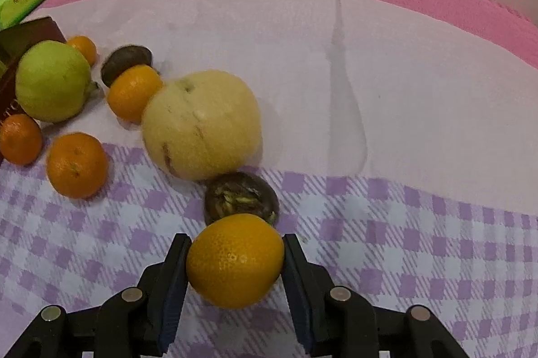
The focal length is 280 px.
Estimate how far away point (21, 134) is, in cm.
16.5
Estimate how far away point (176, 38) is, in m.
0.233
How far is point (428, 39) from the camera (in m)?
0.216
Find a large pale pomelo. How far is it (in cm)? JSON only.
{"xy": [202, 124], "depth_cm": 12.6}
